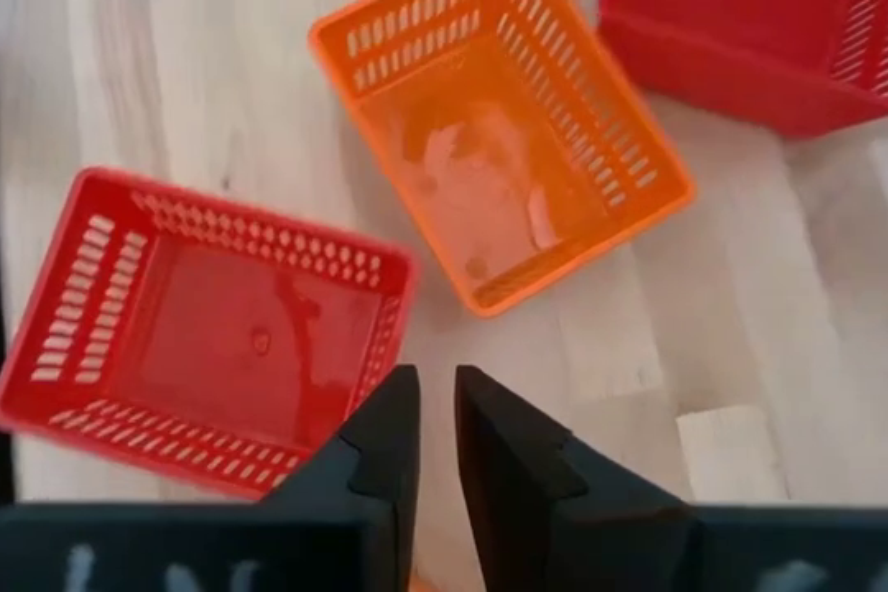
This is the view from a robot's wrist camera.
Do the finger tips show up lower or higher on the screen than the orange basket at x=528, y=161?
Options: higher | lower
lower
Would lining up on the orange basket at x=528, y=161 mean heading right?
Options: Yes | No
Yes
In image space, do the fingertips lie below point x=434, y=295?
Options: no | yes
yes
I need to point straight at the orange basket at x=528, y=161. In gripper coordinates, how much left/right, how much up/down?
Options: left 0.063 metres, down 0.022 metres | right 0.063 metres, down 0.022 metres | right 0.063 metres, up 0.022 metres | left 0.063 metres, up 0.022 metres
right 0.063 metres, up 0.022 metres
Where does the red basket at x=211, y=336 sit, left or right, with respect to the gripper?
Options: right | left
left
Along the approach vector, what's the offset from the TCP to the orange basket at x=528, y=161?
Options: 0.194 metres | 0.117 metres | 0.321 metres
0.194 metres
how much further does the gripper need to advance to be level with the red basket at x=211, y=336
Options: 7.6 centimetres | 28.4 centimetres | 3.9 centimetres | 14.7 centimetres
14.7 centimetres
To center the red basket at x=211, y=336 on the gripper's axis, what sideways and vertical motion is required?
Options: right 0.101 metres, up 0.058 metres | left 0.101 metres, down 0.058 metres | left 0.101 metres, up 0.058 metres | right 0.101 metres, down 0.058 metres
left 0.101 metres, down 0.058 metres
